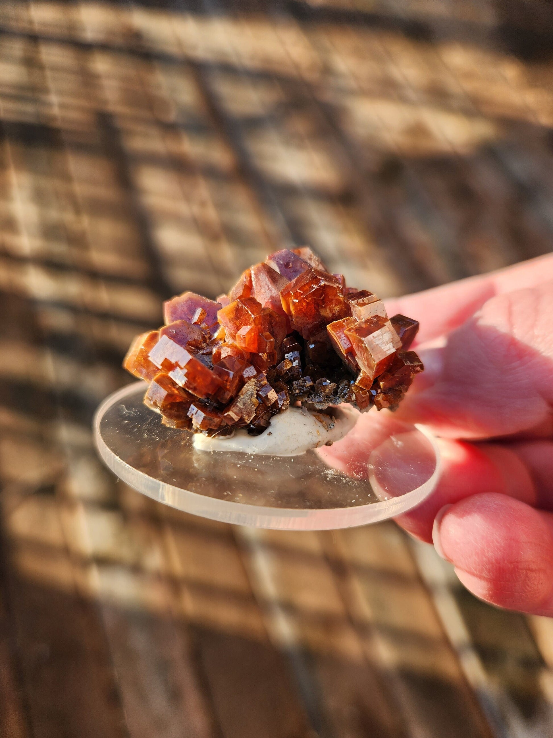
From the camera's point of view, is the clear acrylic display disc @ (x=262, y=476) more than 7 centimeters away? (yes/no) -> Yes
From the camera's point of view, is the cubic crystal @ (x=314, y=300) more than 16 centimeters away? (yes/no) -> No
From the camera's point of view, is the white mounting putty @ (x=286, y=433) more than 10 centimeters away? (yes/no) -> Yes
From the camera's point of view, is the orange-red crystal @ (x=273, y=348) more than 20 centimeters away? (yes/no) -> No
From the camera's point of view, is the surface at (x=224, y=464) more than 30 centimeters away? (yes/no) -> No
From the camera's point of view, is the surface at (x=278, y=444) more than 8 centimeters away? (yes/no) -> Yes
